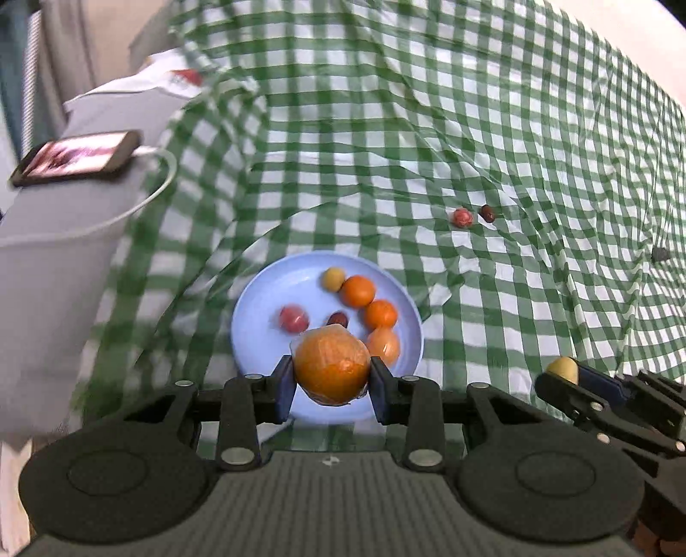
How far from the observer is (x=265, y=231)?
1.374 ft

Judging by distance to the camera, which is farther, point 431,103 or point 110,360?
point 431,103

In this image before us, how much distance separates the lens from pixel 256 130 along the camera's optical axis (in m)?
0.512

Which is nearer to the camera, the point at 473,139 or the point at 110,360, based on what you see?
the point at 110,360

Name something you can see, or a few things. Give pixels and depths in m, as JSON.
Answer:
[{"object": "light blue plate", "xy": [261, 300], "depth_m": 0.341}, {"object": "wrinkled green-and-white checked cloth", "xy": [472, 129], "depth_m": 0.543}, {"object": "red fruit", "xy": [462, 218], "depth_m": 0.467}, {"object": "phone", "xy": [76, 157], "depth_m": 0.224}, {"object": "small yellow fruit", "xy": [332, 278], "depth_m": 0.364}, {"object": "dark fruit", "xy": [488, 212], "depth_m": 0.488}]

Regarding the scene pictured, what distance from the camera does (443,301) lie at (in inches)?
15.04

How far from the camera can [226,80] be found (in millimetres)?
368

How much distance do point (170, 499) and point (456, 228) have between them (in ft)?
1.663

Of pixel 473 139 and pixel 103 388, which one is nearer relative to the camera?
pixel 103 388

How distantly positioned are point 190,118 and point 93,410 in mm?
372

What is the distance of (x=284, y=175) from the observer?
490 millimetres

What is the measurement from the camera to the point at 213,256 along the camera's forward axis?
362 mm

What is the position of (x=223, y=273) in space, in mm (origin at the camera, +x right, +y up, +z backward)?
(-129, 15, -355)

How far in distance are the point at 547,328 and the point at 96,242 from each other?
533mm

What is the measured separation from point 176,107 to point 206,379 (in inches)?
13.90

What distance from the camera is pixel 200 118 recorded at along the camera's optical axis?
1.212 ft

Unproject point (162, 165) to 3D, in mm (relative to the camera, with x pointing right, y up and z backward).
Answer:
(-196, 138, -307)

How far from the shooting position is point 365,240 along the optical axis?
0.431 metres
